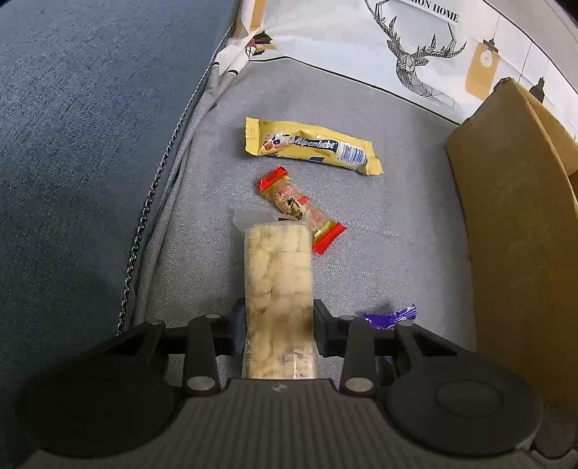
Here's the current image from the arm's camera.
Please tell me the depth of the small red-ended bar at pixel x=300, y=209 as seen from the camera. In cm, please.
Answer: 19
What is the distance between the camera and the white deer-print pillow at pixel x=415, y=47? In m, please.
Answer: 0.32
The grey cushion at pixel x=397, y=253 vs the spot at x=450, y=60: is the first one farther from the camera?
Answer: No
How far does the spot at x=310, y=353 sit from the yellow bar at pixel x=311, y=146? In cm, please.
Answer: 15
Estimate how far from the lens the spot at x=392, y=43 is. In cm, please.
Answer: 32
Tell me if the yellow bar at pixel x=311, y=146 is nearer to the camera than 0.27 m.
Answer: Yes
